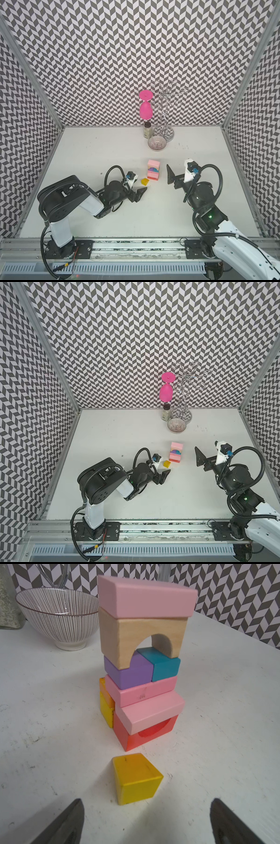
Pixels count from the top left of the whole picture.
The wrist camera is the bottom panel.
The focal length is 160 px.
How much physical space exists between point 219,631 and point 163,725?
41.5cm

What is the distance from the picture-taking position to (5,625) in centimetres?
28.3

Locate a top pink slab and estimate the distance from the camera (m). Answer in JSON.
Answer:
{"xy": [147, 598], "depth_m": 0.102}

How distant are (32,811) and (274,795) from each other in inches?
8.38

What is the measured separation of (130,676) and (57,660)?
0.174 m

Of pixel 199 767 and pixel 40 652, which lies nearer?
pixel 199 767

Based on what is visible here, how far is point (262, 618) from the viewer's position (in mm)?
495

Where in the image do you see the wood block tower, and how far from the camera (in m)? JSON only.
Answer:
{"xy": [142, 665], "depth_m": 0.126}

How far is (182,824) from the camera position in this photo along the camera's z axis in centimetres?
11.5

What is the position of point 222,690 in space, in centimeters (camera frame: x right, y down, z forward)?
(13.5, -1.9, 25.4)

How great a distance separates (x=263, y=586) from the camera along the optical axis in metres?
0.472

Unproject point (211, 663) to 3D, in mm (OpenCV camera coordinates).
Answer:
(146, -76, 318)

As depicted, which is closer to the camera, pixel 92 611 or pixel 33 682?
pixel 33 682

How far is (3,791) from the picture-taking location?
0.387 feet

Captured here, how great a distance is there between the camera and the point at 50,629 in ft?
0.743

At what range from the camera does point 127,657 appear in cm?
11.6

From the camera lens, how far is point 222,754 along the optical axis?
0.548ft

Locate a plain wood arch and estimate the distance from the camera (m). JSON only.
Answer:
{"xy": [119, 636], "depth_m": 0.105}

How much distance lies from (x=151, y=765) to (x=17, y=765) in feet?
0.377

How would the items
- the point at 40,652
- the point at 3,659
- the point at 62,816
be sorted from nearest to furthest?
the point at 62,816
the point at 3,659
the point at 40,652
